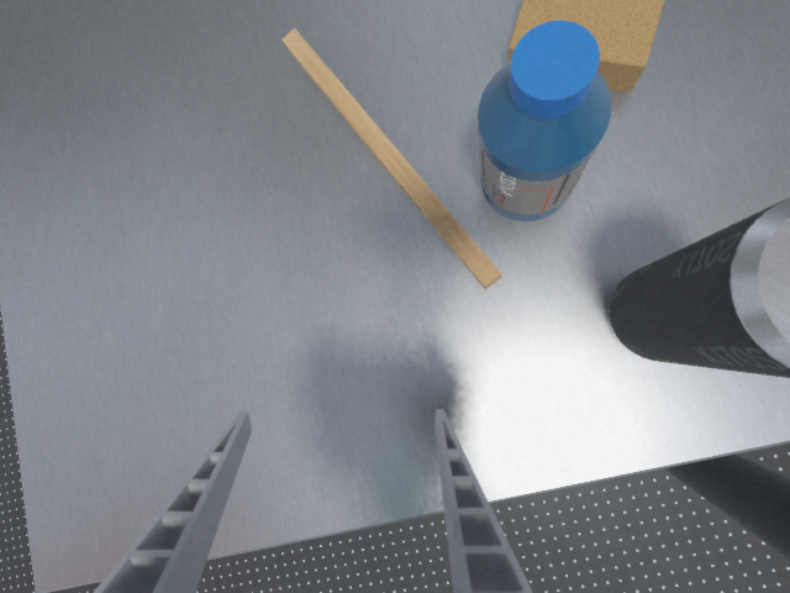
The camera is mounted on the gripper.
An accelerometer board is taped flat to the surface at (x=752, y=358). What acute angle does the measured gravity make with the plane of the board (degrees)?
0
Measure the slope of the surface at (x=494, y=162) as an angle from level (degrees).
89
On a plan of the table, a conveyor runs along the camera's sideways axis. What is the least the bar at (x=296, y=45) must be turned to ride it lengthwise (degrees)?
53
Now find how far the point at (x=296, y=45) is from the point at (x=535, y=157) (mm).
197
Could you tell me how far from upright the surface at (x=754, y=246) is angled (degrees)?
45
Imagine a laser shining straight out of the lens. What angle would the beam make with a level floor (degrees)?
76
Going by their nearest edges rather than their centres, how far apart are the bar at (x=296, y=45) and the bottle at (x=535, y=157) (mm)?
23
